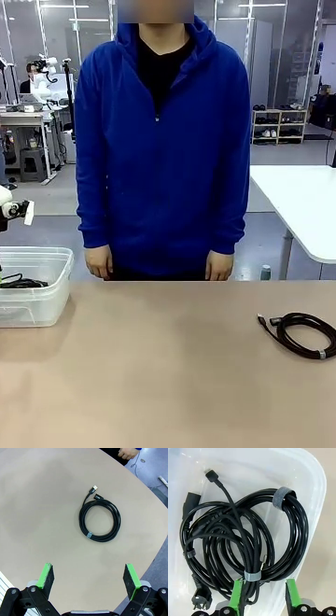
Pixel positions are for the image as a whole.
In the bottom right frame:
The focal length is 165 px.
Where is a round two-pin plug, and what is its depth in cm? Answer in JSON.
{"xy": [200, 599], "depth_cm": 26.2}
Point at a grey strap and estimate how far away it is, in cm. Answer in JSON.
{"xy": [277, 499], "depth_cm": 15.1}
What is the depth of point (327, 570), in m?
0.29
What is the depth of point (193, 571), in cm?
26.2
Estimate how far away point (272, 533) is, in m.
0.27
